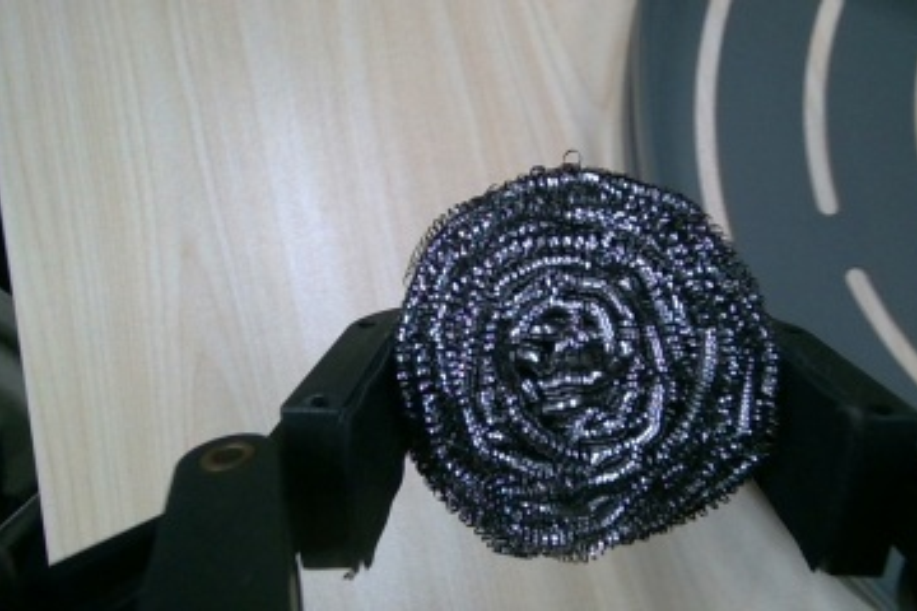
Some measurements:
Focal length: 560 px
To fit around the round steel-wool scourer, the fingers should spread 4.5 cm.
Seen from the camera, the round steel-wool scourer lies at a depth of 6.4 cm.
